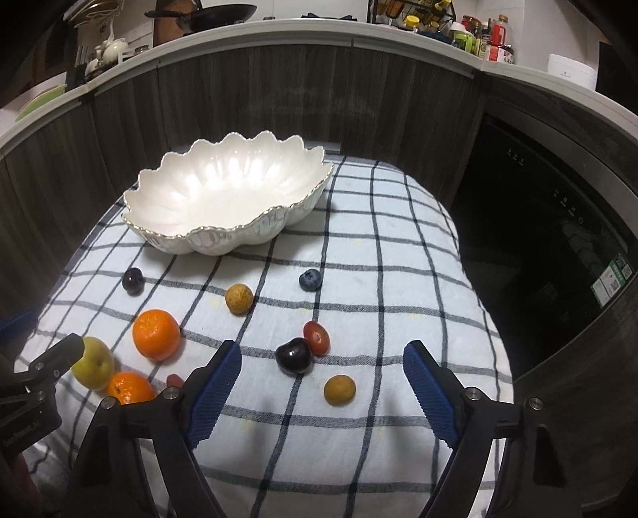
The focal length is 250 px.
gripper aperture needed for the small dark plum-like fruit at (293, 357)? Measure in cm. Roughly 2.7 centimetres.
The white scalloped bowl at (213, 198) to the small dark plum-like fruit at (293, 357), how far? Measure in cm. Roughly 27.8 centimetres.
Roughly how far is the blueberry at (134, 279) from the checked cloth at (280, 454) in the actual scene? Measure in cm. Roughly 22.4 centimetres.
